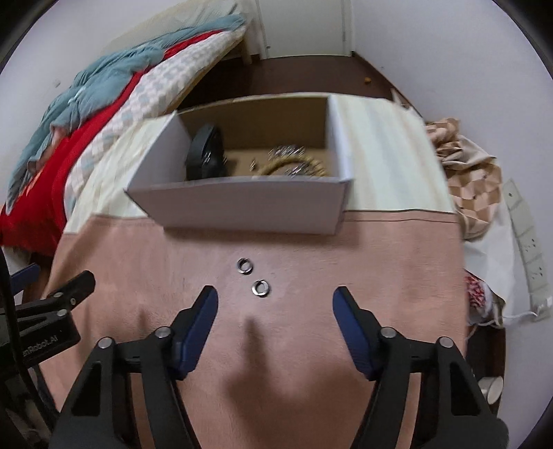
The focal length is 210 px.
Which of these two is further from the camera: pixel column 146, row 246, pixel column 193, row 187?
pixel column 146, row 246

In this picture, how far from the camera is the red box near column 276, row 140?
I don't see a red box.

